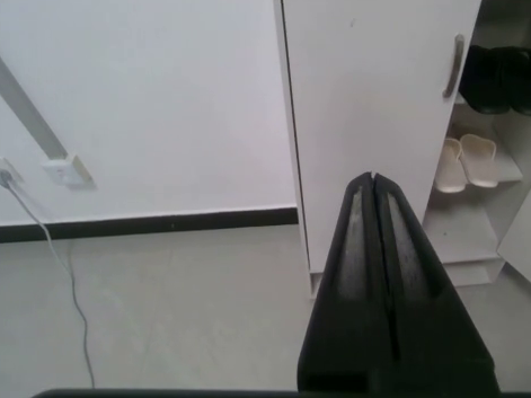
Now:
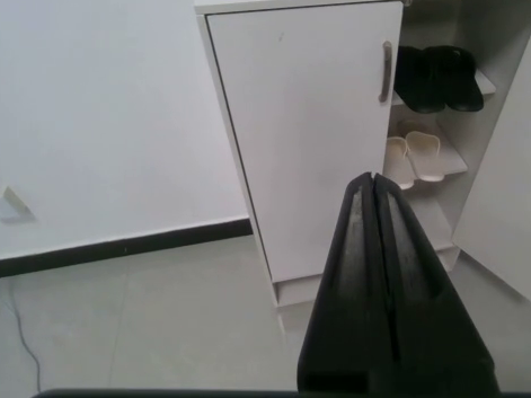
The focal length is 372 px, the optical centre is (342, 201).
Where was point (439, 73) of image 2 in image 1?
[505, 75]
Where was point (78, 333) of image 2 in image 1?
[123, 299]
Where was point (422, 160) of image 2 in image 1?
[475, 164]
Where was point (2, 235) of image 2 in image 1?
[67, 200]
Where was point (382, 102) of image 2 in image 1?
[446, 97]
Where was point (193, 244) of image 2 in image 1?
[236, 227]
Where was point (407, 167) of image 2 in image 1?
[459, 170]
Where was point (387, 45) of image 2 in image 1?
[459, 39]
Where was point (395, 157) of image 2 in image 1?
[447, 158]
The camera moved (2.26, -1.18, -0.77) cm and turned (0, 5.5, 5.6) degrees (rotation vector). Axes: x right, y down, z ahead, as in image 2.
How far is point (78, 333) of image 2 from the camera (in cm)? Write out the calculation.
In image 1: (123, 299)
Lens distortion: small
Without the rotation = (123, 299) rotated by (0, -5.5, -5.6) degrees = (84, 329)
Disparity in x = 84 - 78 = 6 px, too small to triangulate
Estimated depth ≈ 91.6 cm
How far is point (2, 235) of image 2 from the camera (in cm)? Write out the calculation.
In image 1: (67, 200)
Lens distortion: small
Without the rotation = (67, 200) rotated by (0, -5.5, -5.6) degrees = (9, 231)
Disparity in x = 9 - 2 = 7 px, too small to triangulate
Estimated depth ≈ 90.3 cm
